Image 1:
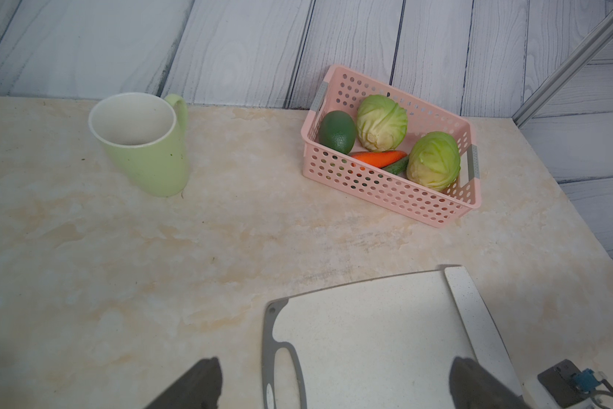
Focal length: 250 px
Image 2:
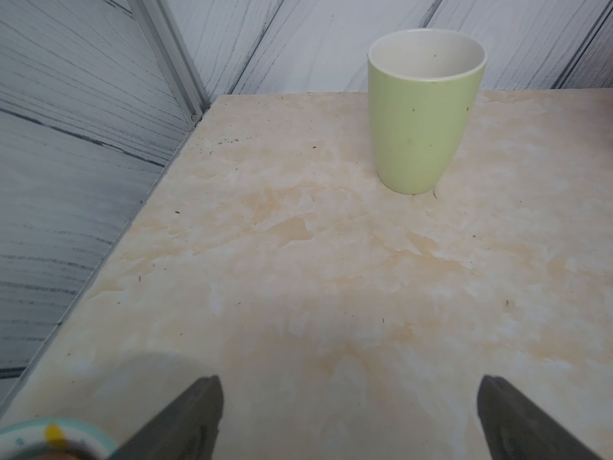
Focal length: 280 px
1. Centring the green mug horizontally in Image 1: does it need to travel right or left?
right
